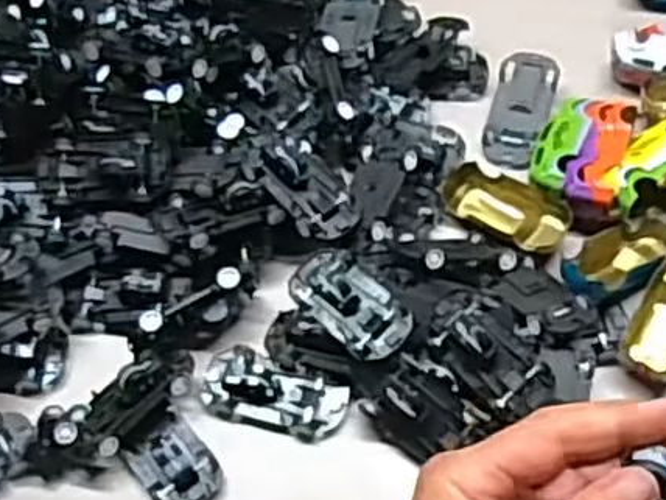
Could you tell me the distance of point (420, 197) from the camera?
1.633 ft

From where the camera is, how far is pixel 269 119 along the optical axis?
1.697 ft

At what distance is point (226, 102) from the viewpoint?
523mm

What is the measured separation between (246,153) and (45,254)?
0.105 metres

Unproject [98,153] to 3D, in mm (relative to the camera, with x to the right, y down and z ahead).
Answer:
(-108, -45, 474)

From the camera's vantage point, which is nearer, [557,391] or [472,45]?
[557,391]

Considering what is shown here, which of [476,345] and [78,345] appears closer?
[476,345]

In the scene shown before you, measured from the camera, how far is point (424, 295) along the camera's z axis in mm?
442

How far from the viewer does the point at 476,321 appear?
43.1 cm

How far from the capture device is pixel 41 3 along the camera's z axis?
527mm

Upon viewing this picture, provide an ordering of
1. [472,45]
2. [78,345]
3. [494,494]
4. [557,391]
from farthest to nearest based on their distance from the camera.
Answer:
[472,45] > [78,345] > [557,391] > [494,494]

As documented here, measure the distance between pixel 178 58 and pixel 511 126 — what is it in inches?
6.71

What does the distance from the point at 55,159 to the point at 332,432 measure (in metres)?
0.182

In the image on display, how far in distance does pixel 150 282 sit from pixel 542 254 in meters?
0.184

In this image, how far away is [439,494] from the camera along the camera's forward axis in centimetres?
32.9

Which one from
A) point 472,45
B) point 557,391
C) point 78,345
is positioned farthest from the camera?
point 472,45

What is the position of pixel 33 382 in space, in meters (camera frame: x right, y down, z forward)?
(-0.136, 0.060, 0.466)

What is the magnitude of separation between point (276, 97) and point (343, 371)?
159 mm

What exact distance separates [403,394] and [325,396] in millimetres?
39

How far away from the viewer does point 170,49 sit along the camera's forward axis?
0.497m

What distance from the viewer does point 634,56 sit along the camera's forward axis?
51.8 centimetres

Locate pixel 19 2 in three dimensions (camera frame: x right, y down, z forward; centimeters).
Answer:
(-16.2, -12.8, 53.7)

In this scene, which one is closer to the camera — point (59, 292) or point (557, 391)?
point (557, 391)
